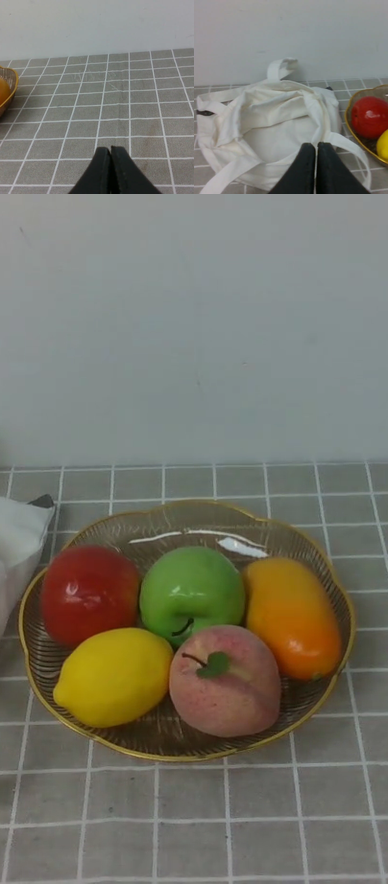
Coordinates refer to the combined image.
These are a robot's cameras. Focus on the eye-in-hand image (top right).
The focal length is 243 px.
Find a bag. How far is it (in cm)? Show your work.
Position in the image: (272, 115)
Edges: (198, 140), (338, 112)
Size in pixels = sqrt((338 - 198)**2 + (140 - 112)**2) = 143 px
Physical size ~ 25.6 cm
Depth = focal length * physical size / size in pixels = 243 * 25.6 / 143 = 43.5 cm
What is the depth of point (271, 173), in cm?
34.4
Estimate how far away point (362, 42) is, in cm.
58.9
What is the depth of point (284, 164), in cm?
33.6
